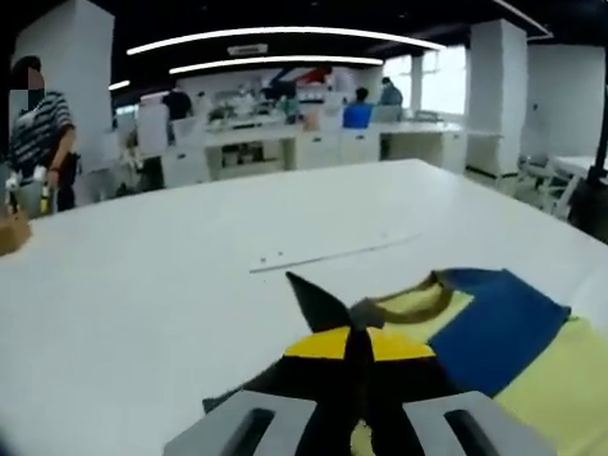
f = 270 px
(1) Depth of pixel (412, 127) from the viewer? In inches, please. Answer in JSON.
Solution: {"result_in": 108.6}
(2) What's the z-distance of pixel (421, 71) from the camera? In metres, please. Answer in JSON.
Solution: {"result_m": 4.819}
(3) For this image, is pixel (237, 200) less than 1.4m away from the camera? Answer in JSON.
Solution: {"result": true}
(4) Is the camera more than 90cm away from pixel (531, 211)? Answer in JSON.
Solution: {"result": false}
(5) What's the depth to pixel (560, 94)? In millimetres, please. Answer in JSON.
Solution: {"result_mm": 2431}
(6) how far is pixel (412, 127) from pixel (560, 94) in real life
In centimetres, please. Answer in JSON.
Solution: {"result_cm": 290.0}
